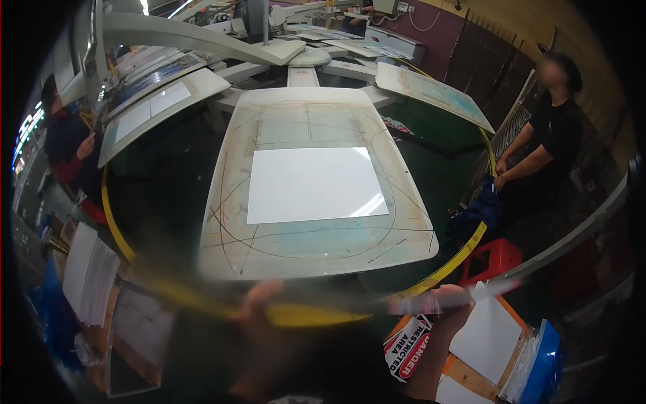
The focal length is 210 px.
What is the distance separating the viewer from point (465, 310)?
0.263 metres

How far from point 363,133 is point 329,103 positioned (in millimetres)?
231

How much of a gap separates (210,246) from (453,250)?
114.3 cm

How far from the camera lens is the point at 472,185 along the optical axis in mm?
1595

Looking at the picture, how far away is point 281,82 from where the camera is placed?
4.365 feet

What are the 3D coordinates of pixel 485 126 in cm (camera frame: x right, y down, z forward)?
(102.0, -51.2, 96.9)

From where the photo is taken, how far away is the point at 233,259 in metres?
0.410

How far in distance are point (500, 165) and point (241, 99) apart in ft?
4.907

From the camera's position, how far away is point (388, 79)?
1055mm

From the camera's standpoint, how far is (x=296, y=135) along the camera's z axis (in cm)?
66.0

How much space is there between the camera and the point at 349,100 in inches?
32.56

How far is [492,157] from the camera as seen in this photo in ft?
3.471

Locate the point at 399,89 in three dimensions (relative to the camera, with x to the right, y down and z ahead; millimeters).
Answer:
(417, -666, 997)

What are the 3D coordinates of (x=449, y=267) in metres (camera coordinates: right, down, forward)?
(0.425, 0.214, 0.602)

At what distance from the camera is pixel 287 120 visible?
69.8cm

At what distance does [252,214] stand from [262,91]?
2.139 ft

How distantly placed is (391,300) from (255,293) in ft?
1.482
